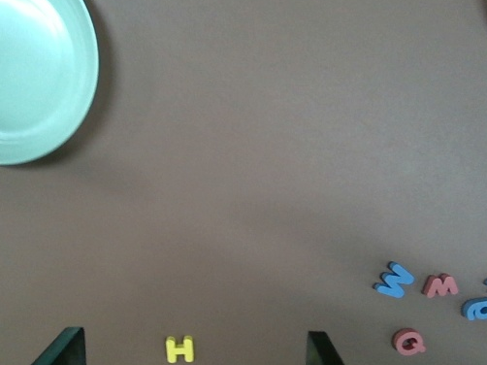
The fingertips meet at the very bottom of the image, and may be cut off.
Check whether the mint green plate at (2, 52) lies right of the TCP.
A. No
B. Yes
A.

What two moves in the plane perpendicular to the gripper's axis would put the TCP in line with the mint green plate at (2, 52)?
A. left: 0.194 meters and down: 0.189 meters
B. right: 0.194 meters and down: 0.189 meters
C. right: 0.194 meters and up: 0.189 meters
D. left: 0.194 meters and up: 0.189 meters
D.

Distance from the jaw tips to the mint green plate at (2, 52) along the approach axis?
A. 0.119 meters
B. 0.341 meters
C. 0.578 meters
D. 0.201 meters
D.

